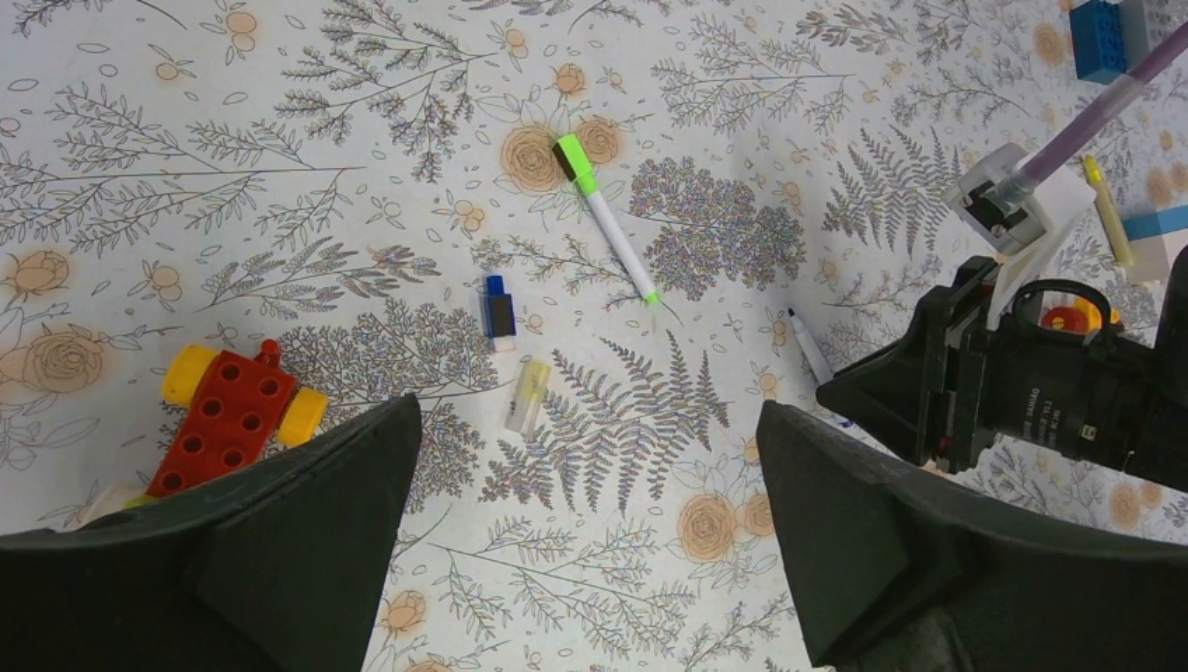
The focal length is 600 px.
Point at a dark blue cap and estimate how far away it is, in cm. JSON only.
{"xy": [498, 310], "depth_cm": 31.4}
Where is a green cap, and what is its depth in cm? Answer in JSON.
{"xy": [576, 161], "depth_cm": 33.8}
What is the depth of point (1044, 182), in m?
0.249
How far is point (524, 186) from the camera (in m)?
0.338
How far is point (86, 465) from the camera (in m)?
0.255
